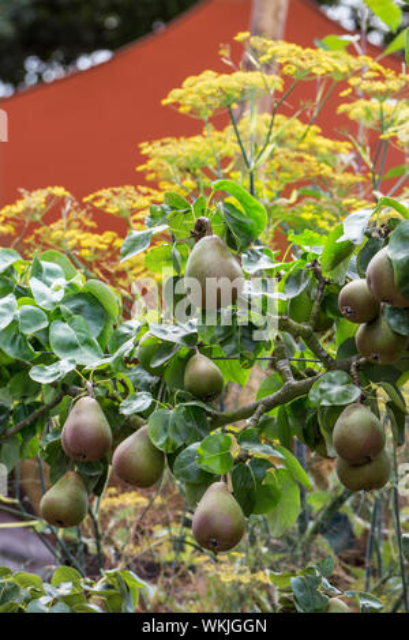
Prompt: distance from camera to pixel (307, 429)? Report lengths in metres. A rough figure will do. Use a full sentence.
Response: In this image, the depth of pixel (307, 429) is roughly 1.6 m.

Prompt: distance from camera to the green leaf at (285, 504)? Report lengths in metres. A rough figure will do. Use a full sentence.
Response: In this image, the depth of the green leaf at (285, 504) is roughly 1.5 m.

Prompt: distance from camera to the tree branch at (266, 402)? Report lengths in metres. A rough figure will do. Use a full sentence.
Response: In this image, the depth of the tree branch at (266, 402) is roughly 1.5 m.

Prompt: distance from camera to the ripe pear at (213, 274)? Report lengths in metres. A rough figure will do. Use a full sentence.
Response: In this image, the depth of the ripe pear at (213, 274) is roughly 1.4 m.

